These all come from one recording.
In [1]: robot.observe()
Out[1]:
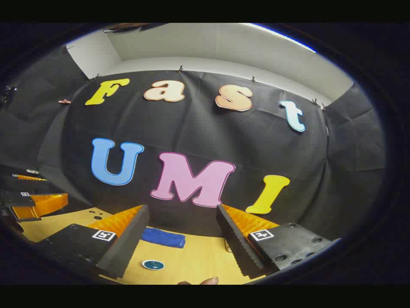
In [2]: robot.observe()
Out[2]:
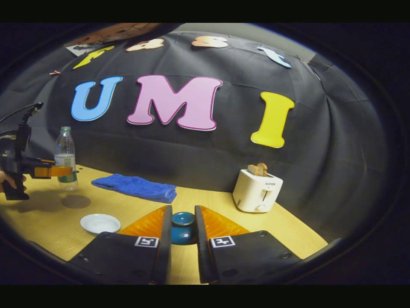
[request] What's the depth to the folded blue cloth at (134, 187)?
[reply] ~438 mm
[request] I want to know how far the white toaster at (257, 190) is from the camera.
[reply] ~386 mm
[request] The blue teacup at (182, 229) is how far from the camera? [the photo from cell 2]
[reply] ~101 mm
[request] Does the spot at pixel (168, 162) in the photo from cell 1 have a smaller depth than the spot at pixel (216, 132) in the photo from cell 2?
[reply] no
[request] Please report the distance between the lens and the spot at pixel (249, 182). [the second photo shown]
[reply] ~412 mm
